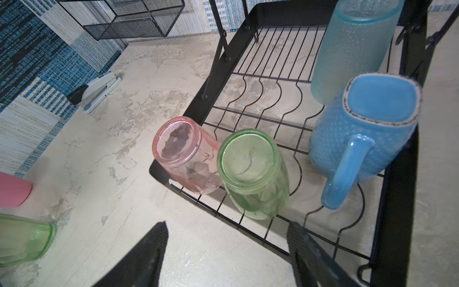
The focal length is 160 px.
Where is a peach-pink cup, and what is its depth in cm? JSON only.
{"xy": [184, 154], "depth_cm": 18.4}
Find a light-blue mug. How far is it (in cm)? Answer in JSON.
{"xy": [368, 129], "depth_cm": 12.9}
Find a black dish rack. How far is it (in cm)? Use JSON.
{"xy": [397, 198], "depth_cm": 16.3}
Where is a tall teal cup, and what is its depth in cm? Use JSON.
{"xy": [352, 41], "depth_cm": 17.8}
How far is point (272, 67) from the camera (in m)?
0.35
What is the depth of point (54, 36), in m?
0.53
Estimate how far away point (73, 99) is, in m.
0.47
